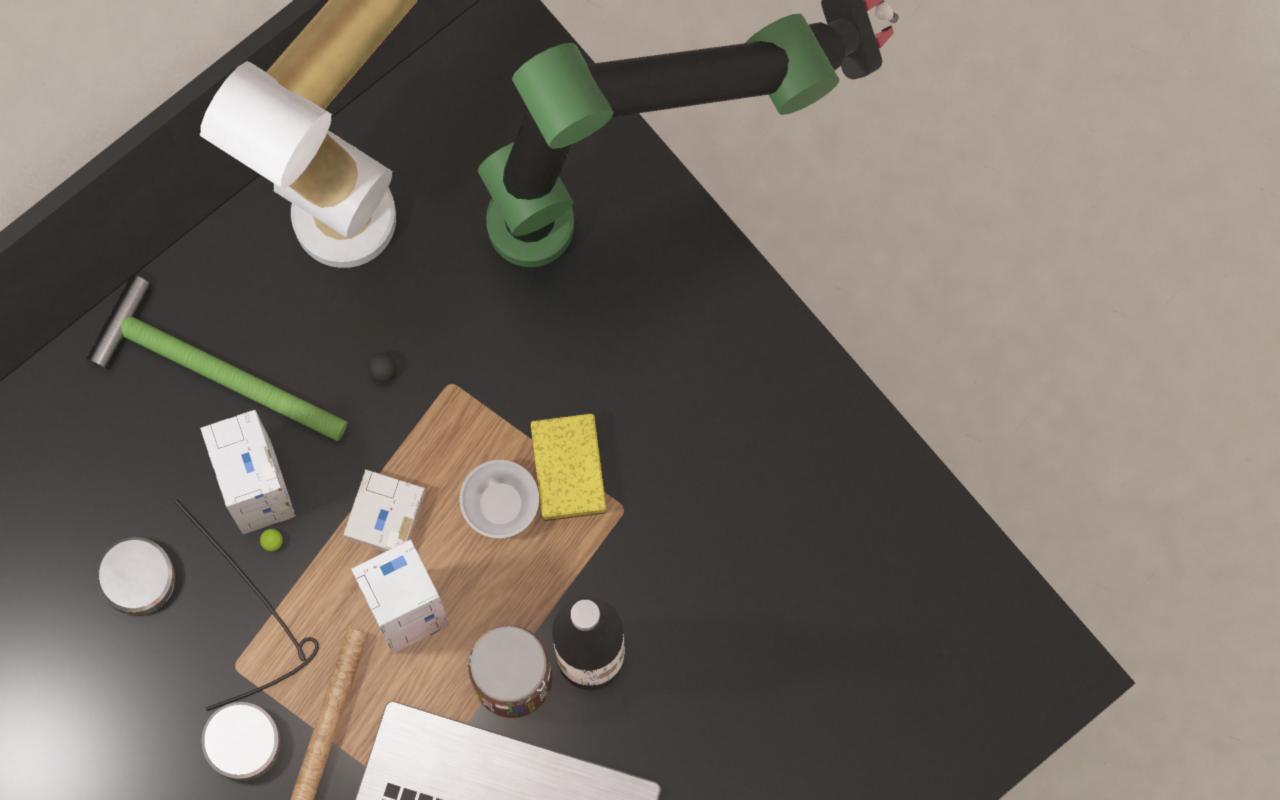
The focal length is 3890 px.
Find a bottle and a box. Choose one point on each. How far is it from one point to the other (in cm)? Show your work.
Bottle: pixel (589, 642), depth ≈ 413.0 cm
Box: pixel (248, 472), depth ≈ 423.1 cm
Gap across the image ≈ 41.3 cm
Depth gap = 423.1 − 413.0 = 10.1 cm
Total distance = √(gap across the image² + depth gap²) = √(41.3² + 10.1²) = 42.5 cm
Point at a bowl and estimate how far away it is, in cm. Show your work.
Position in the image: (499, 499)
Edges: (460, 499), (538, 499)
Apparent span = 538 − 460 = 78 px
True span ≈ 8.8 cm
Depth = focal length × true span / apparent span = 3890 × 8.8 / 78 = 438.9 cm
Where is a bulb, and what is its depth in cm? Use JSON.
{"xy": [885, 13], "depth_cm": 438.5}
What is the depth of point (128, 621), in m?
4.371
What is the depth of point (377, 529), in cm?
436.4
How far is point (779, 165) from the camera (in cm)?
532.8
